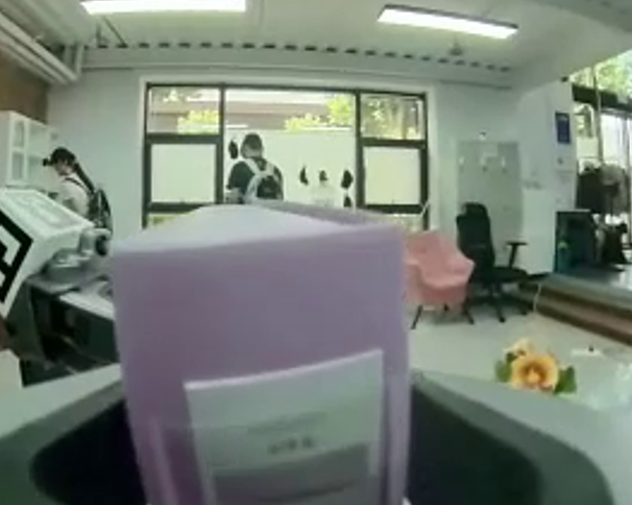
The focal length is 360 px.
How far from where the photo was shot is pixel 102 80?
3375mm

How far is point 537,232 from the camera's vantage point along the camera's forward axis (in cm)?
405.9

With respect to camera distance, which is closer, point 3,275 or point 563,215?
point 3,275

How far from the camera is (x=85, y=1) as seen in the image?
5.855ft

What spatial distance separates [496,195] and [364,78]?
2110 millimetres

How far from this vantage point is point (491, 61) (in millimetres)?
3887

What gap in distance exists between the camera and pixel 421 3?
2.660 m

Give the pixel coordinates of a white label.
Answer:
(275,496)

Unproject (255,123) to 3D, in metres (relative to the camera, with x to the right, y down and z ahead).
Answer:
(-0.703, -1.508, 4.038)

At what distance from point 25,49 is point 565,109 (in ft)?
21.409

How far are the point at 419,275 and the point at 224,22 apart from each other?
3.063m

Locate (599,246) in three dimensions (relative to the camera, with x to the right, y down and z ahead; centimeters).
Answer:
(384.0, 3.2, 432.5)

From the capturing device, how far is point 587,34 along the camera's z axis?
9.383 feet

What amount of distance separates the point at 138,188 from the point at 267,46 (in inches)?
85.24

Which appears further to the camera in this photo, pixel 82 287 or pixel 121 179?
pixel 121 179

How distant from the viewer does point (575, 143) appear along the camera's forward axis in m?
4.489

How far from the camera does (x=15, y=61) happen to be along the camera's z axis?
255.2 cm

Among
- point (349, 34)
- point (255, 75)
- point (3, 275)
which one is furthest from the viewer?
point (255, 75)
